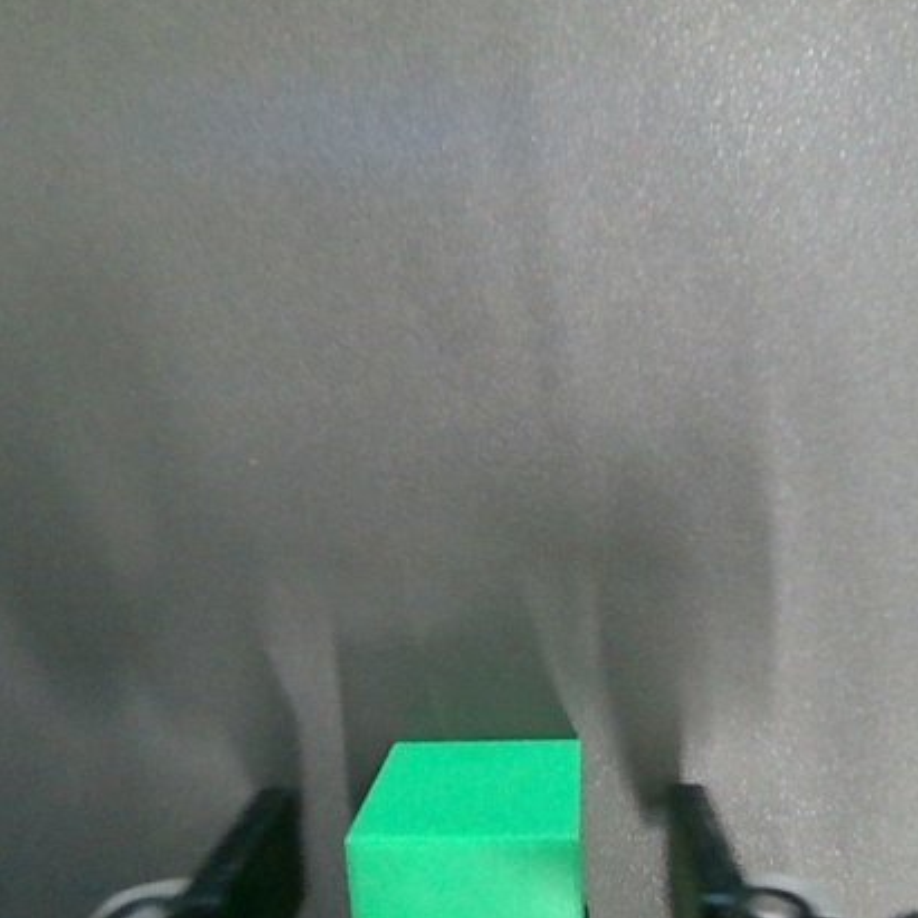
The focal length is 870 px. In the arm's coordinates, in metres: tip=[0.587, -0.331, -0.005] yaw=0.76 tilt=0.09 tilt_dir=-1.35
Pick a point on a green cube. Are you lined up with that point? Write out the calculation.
Green cube: at (472, 890)
Where the gripper would land: (484, 861)
Gap right in the image ≈ 0.003 m
Gap up in the image ≈ 0.018 m, after correcting for the viewing angle (in raw pixels, the point is below the landing spot)
Image right, in the arm's axes = (cos(yaw), sin(yaw)) = (cos(0.76), sin(0.76)) = (0.725, 0.689)
Image up, in the arm's axes = (-sin(yaw), cos(yaw)) = (-0.689, 0.725)
Move = gap right × image right + gap up × image up = 0.003 × (0.725, 0.689) + 0.018 × (-0.689, 0.725) = (-0.010, 0.015) m
Goal = tip + move = (0.587, -0.331) + (-0.010, 0.015) = (0.577, -0.316) m
Length of the move = √((-0.010)² + 0.015²) = 0.018 m
Lined up (within 0.02 m)? 0.018 < 0.02, so yes
